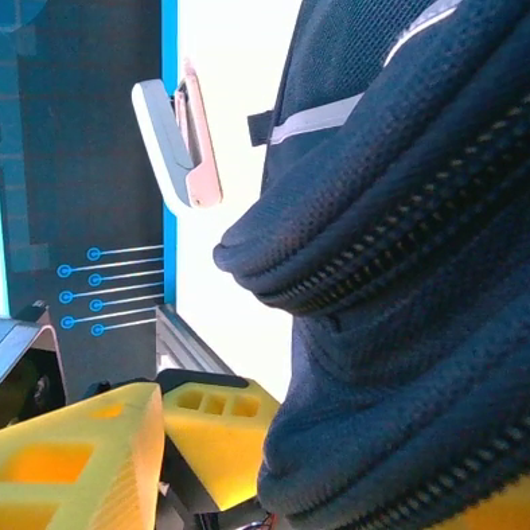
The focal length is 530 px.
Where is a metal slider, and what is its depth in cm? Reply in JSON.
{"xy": [175, 129], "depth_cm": 54.0}
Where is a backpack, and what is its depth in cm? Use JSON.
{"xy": [456, 228], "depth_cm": 5.5}
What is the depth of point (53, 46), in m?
0.622
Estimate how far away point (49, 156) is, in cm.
65.1
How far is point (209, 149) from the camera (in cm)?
54.3
